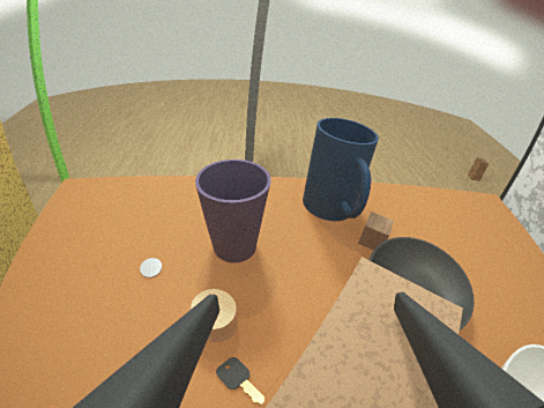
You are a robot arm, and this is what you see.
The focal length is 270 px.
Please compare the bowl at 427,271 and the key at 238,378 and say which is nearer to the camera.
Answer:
the key
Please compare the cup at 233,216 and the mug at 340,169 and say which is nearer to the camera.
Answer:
the cup
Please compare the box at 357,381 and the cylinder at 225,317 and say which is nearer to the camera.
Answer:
the box
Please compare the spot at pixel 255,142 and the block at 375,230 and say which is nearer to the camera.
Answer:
the block at 375,230
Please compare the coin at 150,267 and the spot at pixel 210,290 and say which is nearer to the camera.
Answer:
the spot at pixel 210,290
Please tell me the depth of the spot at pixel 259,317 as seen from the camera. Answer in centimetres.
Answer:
22.9 centimetres
